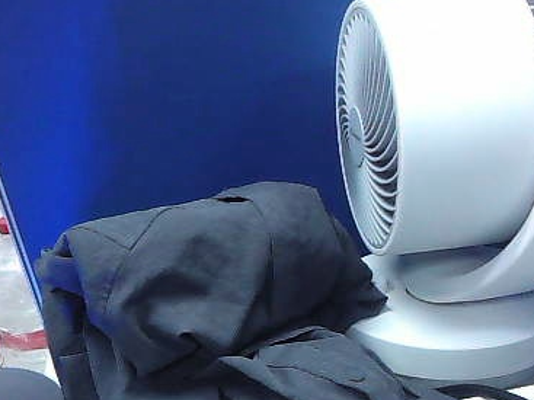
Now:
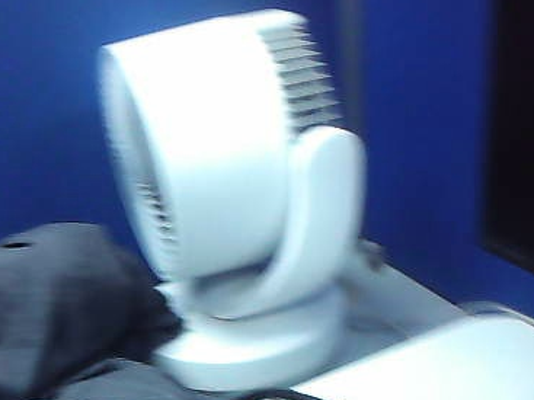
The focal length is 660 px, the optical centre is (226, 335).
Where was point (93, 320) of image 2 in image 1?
[300, 285]
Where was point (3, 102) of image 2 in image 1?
[238, 53]
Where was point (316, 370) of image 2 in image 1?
[528, 372]
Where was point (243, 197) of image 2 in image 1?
[488, 172]
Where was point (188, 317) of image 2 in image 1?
[388, 295]
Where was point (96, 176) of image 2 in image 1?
[315, 137]
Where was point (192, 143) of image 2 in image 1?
[442, 108]
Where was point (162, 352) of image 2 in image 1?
[361, 328]
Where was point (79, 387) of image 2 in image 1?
[281, 350]
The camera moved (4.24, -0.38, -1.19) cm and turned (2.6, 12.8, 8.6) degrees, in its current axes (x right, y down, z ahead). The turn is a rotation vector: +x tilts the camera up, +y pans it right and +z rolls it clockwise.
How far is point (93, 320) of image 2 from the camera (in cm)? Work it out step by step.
In image 1: (300, 285)
Lens distortion: small
Without the rotation = (300, 285) rotated by (-2.6, -12.8, -8.6) degrees = (146, 316)
Shift in x = 146 − 93 = 53 px
Pixels from centre = 146 − 226 = -80 px
Depth = (focal length × move right − pixels from centre × move ahead) / shift = (660 × 4.24 − (-80) × (-1.19)) / 53 = (2798.4 − 95.2) / 53 = 2703.2 / 53 = 51.0 cm
